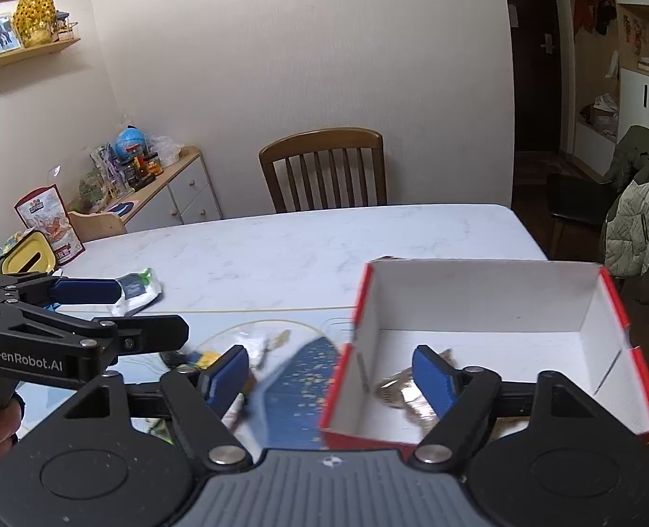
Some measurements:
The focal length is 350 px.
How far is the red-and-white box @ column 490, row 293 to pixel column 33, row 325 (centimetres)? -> 40.7 cm
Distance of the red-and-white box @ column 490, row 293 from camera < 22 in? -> Yes
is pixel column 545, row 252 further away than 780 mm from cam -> Yes
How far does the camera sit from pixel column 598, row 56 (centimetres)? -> 169.8 cm
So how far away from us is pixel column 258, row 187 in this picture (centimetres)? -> 145.8 cm
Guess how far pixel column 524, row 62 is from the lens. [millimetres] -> 2165 mm
